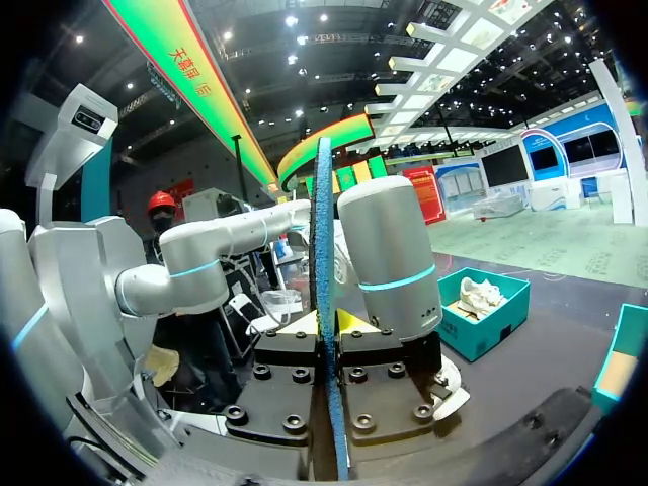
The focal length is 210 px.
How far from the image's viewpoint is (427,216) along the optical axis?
7.37 m

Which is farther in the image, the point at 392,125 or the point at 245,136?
the point at 392,125

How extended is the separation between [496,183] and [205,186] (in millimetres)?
10366

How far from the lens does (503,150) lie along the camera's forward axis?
16.413ft

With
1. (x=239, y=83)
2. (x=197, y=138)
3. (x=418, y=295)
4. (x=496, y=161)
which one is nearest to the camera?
(x=418, y=295)

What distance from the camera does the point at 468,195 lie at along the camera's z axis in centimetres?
677.8

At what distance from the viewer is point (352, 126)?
7274 millimetres

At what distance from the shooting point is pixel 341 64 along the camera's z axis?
4993mm

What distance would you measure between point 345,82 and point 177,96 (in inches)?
209.06

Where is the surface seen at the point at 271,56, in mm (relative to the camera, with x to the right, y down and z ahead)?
(-1539, -4805, 4206)

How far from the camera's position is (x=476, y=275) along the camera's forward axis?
2.415ft

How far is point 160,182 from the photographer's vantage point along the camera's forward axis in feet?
19.94

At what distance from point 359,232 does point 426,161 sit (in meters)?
9.92

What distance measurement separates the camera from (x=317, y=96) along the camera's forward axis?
6.27 m

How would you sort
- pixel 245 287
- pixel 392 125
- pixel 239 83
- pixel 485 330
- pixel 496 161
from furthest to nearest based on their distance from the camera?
pixel 392 125 → pixel 496 161 → pixel 239 83 → pixel 245 287 → pixel 485 330

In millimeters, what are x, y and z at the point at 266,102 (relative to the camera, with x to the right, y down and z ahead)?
(-2050, -4331, 5982)

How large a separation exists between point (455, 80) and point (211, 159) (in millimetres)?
9517

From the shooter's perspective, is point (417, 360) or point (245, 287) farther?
point (245, 287)

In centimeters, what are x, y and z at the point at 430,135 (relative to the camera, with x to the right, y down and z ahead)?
(459.6, -440.7, 815.7)

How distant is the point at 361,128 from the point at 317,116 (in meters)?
1.71

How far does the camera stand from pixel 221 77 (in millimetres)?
4032

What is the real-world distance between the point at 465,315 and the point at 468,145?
10.88 meters

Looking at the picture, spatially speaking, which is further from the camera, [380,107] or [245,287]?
[380,107]
